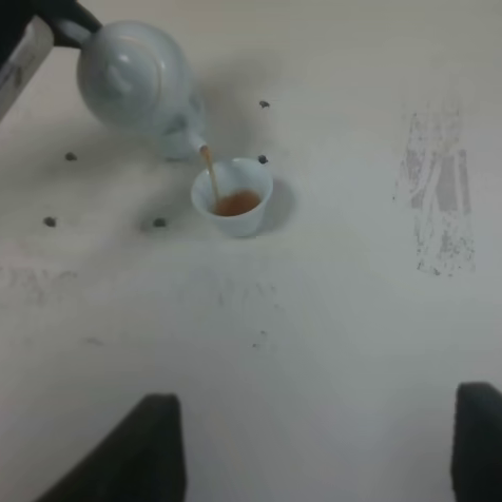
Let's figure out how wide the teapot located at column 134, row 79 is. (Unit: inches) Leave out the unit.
2.7
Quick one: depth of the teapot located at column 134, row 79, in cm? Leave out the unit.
40.6
